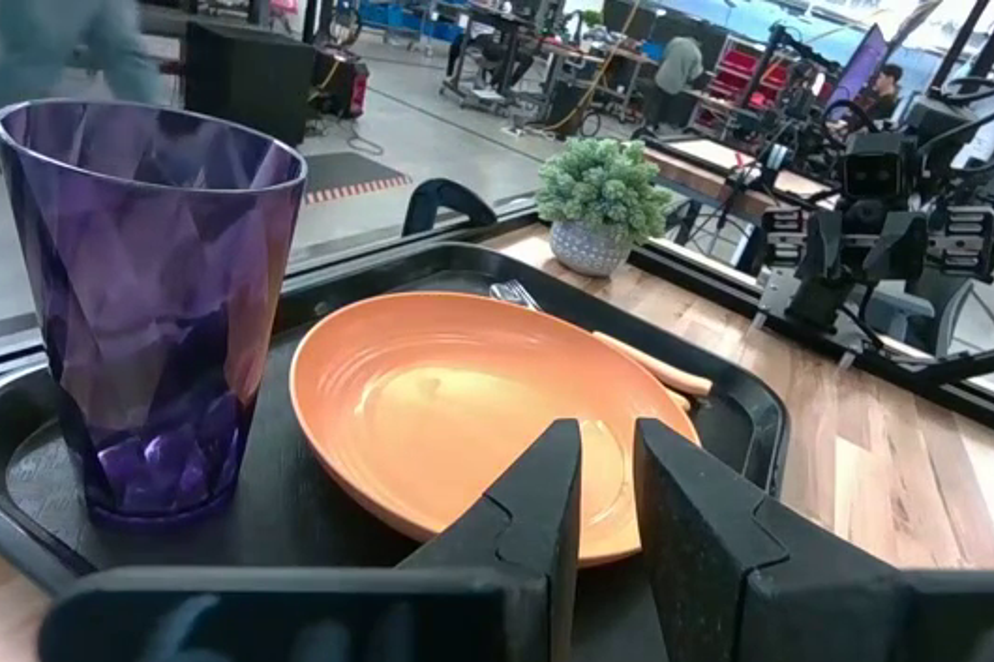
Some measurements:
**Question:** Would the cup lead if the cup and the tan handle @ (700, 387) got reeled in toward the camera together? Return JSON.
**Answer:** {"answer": "yes"}

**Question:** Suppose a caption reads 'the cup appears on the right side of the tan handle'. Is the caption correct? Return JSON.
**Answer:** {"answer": "no"}

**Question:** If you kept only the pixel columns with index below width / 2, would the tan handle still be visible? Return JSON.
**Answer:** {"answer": "no"}

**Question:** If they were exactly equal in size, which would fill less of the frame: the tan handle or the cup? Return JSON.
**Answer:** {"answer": "the tan handle"}

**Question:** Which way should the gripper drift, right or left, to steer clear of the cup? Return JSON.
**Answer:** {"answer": "right"}

